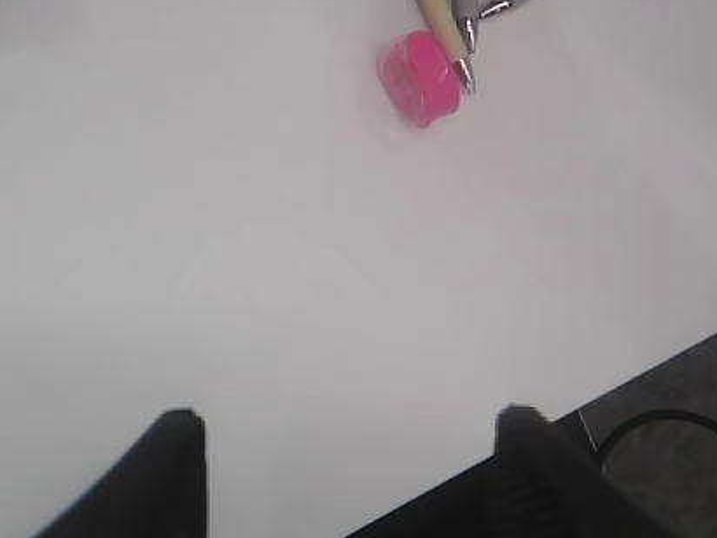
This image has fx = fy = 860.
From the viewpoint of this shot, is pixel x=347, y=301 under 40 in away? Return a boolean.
True

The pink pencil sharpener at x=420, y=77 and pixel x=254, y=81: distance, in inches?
2.9

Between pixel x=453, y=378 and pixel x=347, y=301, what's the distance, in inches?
2.4

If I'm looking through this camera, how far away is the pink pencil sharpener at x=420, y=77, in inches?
14.1

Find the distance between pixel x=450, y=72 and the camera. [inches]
14.2

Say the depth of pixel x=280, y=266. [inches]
14.6

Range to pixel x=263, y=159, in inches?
14.6

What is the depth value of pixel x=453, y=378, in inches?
15.4

